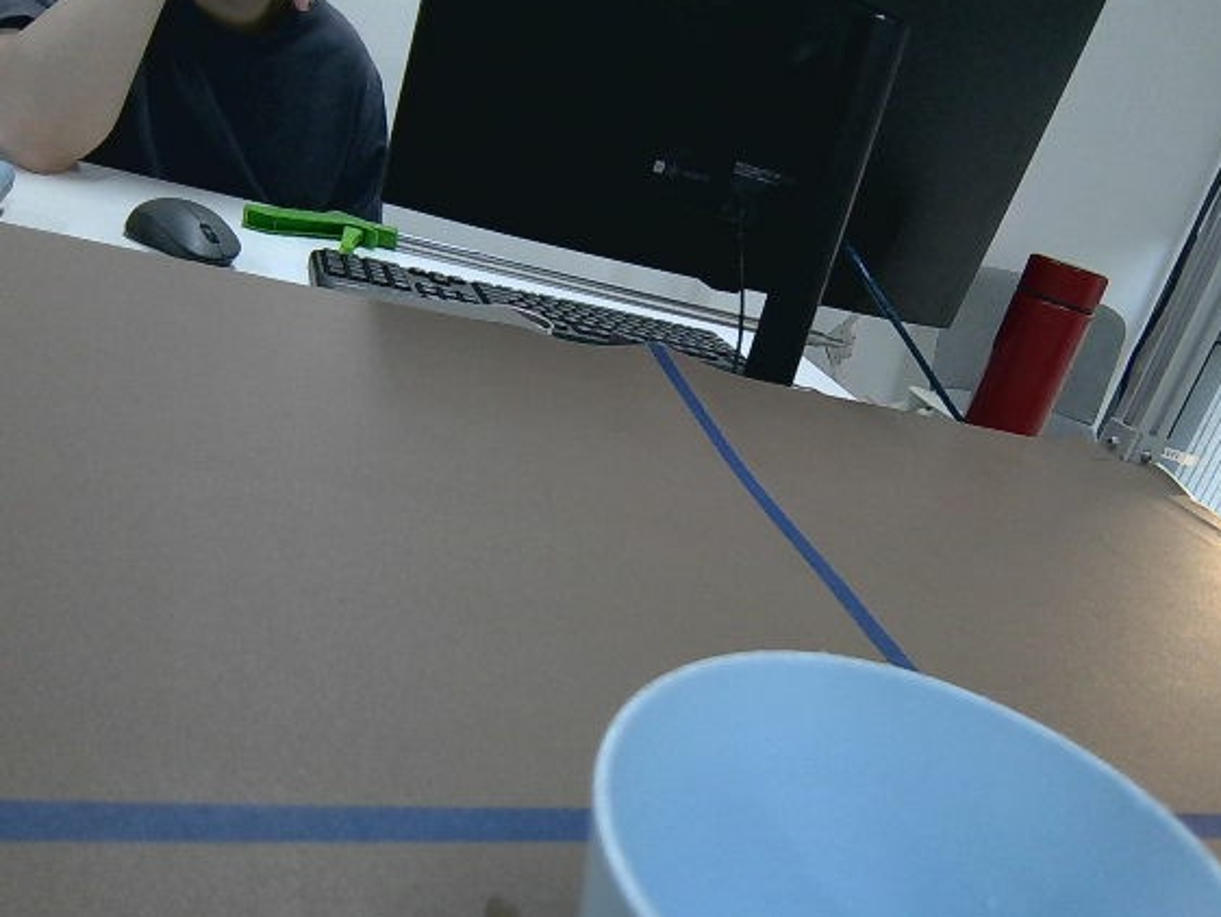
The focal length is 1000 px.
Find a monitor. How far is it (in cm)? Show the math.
Pixel: (678, 124)
Endpoints: (412, 51), (853, 198)
Size in pixels = √((853 - 412)² + (198 - 51)²) = 465 px
Actual size ≈ 29.2 cm
Depth = focal length × actual size / size in pixels = 1000 × 29.2 / 465 = 62.8 cm
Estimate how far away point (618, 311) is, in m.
1.09
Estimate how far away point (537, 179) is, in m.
0.67
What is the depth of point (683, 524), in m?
0.39
